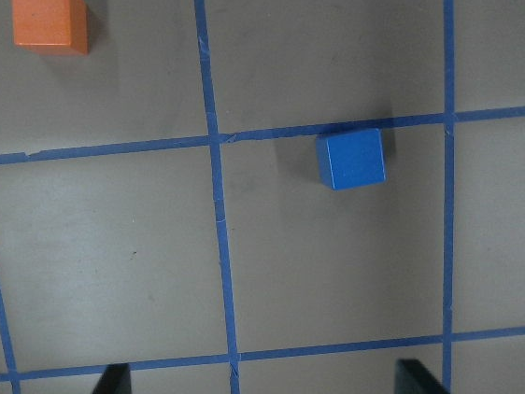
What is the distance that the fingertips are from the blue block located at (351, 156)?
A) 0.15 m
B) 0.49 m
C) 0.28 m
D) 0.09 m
C)
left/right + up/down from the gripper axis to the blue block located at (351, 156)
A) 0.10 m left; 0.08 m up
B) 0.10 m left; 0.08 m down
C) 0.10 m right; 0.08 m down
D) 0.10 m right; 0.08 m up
D)
